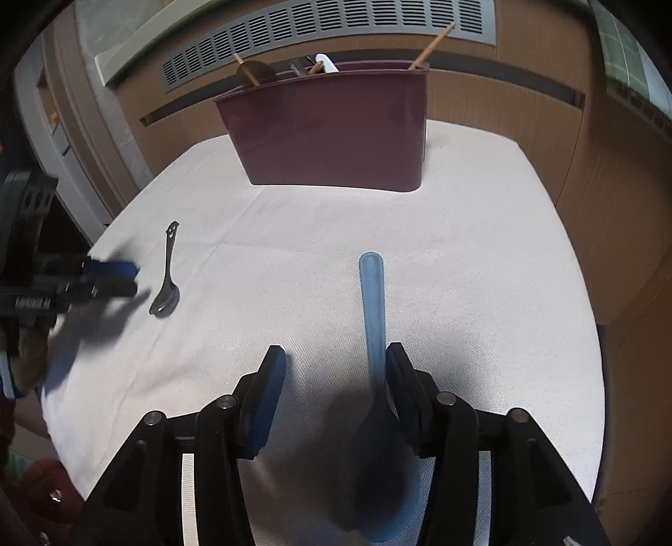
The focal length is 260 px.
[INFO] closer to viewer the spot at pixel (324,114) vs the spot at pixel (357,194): spot at pixel (324,114)
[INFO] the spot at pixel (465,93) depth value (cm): 24.9
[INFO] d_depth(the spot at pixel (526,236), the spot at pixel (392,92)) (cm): 2.1
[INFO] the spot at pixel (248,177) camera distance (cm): 24.7
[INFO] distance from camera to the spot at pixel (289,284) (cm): 16.1
